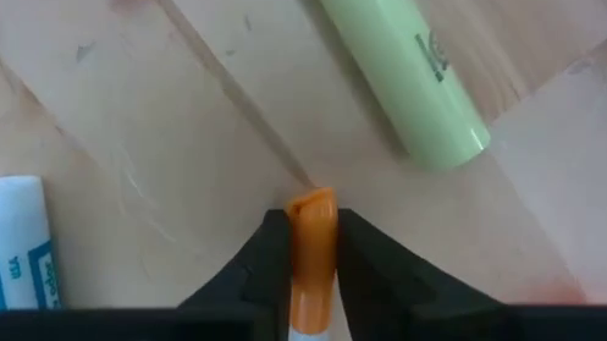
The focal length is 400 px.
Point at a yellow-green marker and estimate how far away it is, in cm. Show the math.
Pixel: (386, 44)
Edge pixels: (354, 59), (424, 19)
Size in the image = √((424 - 354)² + (59 - 19)²) = 81 px
Real size ≈ 1.7 cm
Depth = focal length · real size / size in the image = 400 · 1.7 / 81 = 8.4 cm
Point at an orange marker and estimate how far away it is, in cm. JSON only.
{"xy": [309, 240], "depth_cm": 9.5}
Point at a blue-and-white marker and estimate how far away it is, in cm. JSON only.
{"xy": [6, 243], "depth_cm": 9.5}
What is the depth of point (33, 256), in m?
0.099
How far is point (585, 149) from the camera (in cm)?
10.6
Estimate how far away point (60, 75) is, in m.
0.096
